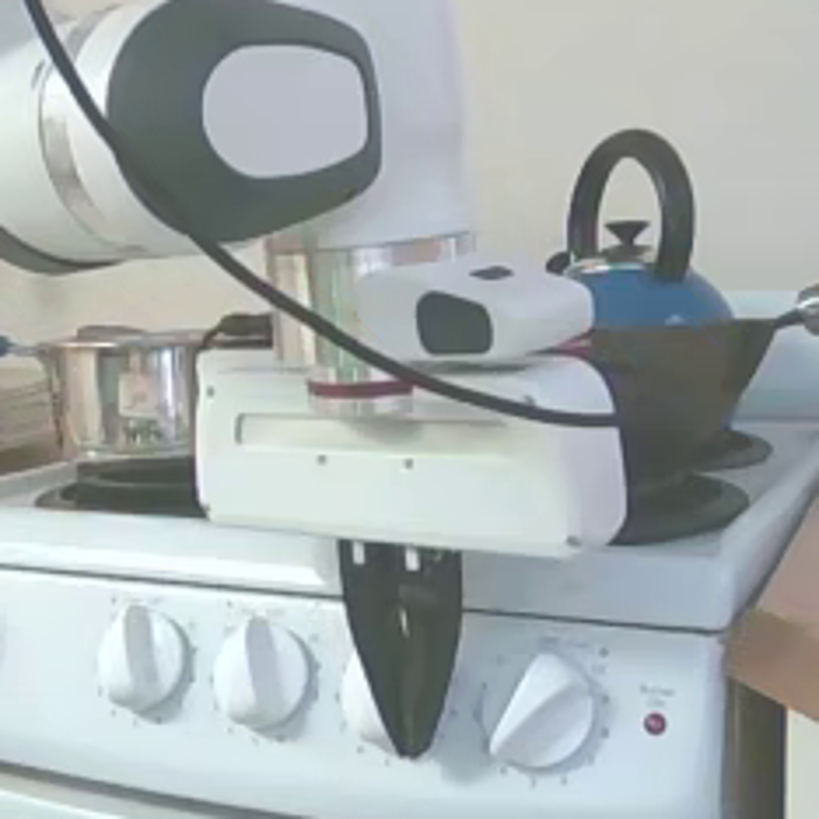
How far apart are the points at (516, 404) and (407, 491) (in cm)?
6.8
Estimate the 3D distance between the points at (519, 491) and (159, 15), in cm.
21.9
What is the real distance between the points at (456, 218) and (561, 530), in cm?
12.9
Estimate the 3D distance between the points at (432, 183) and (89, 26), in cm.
14.4
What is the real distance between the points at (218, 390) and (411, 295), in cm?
12.7
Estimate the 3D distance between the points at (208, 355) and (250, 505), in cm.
7.3
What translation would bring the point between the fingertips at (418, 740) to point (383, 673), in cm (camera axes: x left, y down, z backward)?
1.6, -3.1, 0.9
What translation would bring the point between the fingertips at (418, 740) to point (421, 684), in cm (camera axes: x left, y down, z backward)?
0.0, -2.9, 2.2
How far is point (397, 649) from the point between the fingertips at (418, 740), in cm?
4.7
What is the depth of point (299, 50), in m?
0.476
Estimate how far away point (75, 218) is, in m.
0.505
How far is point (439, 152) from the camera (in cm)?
54.1
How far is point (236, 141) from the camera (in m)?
0.464
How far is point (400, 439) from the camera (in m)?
0.562
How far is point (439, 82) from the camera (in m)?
0.535
